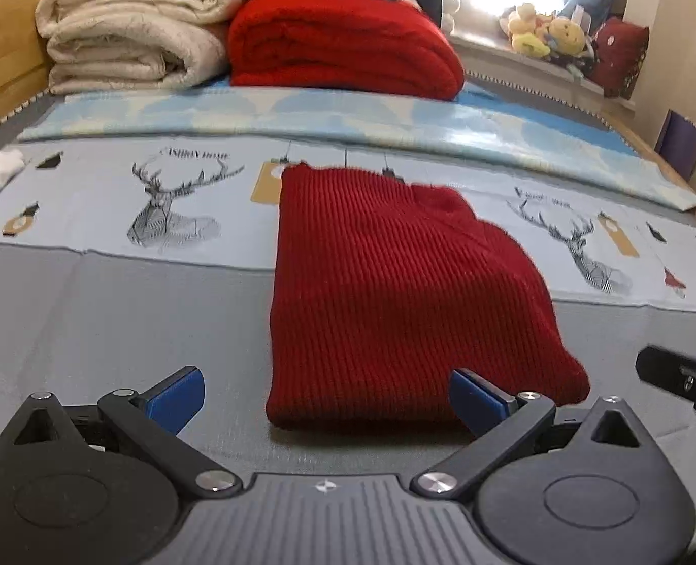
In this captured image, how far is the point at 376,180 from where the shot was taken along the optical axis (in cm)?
40.6

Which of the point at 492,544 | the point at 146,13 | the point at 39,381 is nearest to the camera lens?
the point at 492,544

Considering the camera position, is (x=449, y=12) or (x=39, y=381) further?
(x=449, y=12)

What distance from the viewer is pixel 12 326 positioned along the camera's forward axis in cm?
29.4

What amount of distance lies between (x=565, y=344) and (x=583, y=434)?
364 millimetres

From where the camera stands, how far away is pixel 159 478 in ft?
0.186

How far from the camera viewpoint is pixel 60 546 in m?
0.034

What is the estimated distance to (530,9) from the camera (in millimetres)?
1179

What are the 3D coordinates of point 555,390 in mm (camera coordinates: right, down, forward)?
(159, 82, 252)

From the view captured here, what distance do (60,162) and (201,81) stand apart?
0.412 metres

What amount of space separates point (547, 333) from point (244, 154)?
0.515 metres

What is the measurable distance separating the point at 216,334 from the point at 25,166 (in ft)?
1.947

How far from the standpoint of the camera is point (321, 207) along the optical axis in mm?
357

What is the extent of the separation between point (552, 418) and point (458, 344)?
187mm

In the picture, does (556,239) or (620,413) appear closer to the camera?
(620,413)

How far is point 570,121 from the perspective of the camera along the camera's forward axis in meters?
1.070

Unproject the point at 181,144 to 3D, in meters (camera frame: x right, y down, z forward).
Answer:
(-0.289, -0.242, 0.592)

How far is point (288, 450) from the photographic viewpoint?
0.885ft

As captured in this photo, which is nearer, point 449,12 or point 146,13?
point 146,13

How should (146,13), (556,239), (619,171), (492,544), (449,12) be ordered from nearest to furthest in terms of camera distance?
1. (492,544)
2. (556,239)
3. (146,13)
4. (619,171)
5. (449,12)

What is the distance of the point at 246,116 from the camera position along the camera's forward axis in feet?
2.257

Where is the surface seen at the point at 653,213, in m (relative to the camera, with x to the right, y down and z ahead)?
(0.758, -0.170, 0.705)

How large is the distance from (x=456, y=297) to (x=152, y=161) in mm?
527
